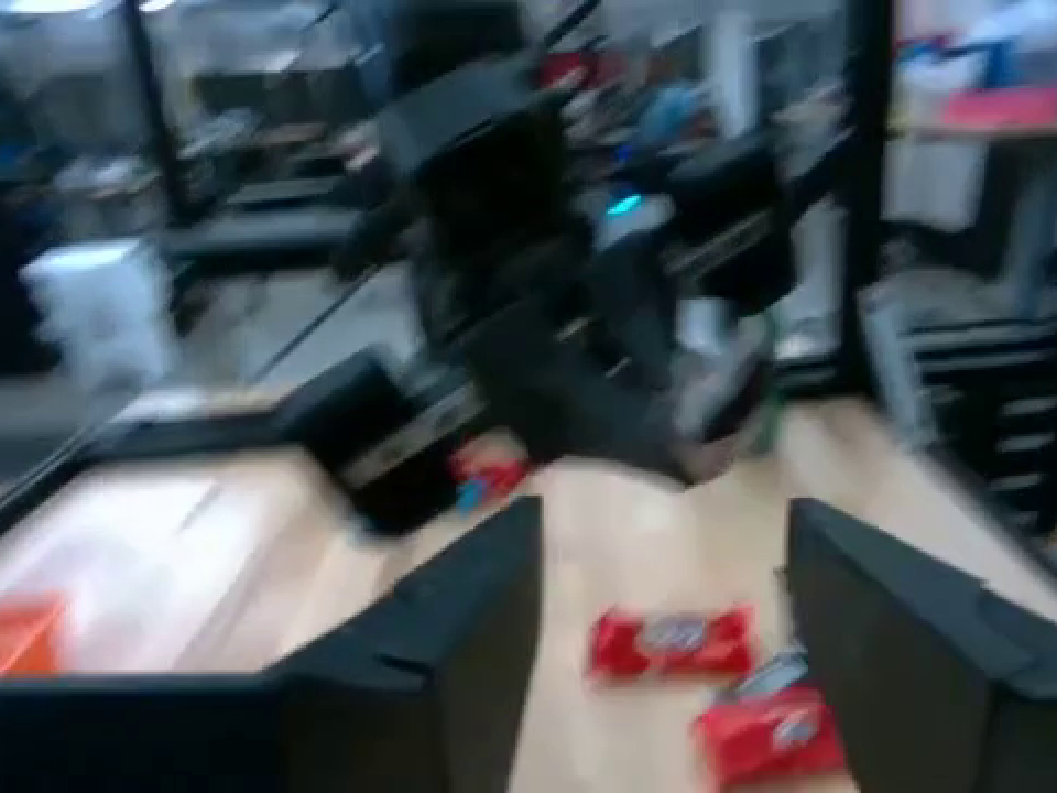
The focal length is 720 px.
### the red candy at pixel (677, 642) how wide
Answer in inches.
1.1 inches

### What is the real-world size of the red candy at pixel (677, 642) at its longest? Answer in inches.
3.3 inches

